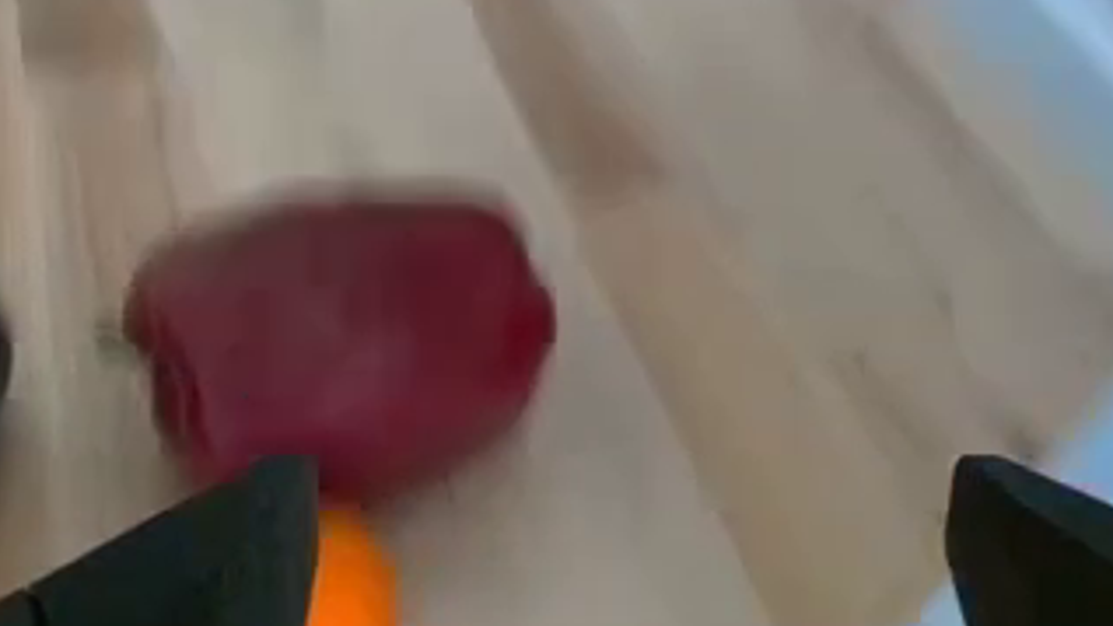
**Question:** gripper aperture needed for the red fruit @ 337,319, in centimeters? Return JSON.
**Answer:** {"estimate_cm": 7.7}

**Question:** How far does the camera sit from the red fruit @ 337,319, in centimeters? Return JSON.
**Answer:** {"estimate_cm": 20.9}

